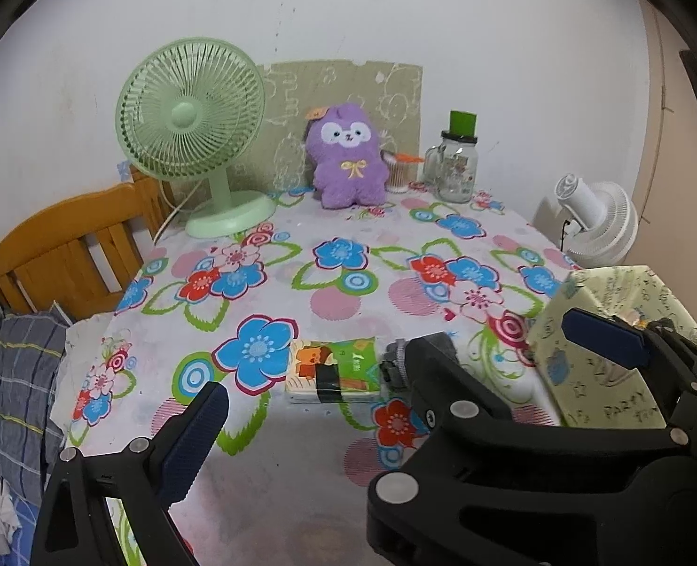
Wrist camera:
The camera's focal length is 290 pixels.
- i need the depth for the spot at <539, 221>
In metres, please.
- about 0.780 metres
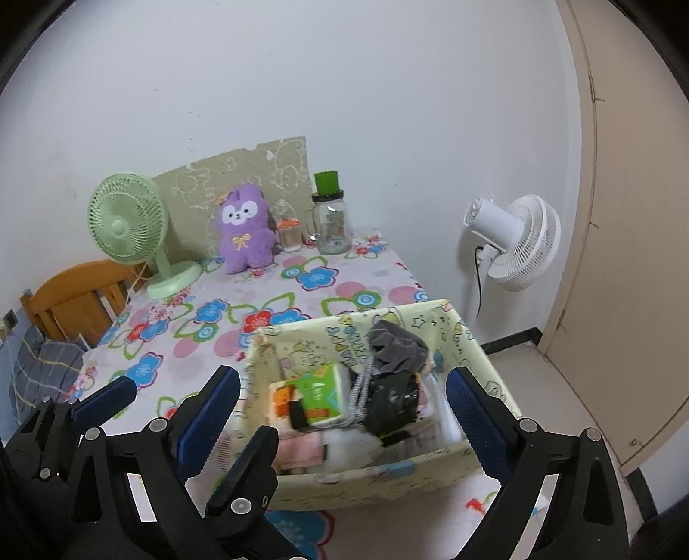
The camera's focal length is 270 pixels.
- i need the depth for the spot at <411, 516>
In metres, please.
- about 0.159 metres
